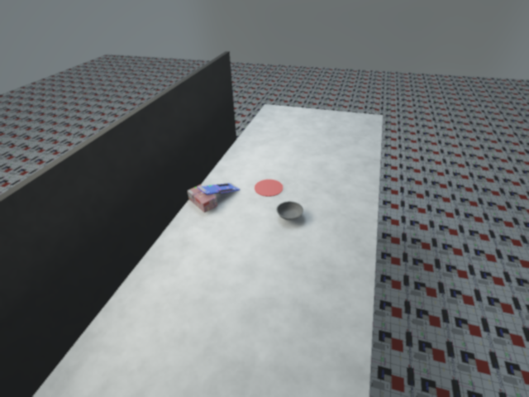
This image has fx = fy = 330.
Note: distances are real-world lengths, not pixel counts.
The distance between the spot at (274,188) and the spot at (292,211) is 0.132m.
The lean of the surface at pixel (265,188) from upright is 90°.
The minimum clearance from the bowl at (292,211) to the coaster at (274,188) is 0.073m.
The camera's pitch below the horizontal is 37°.
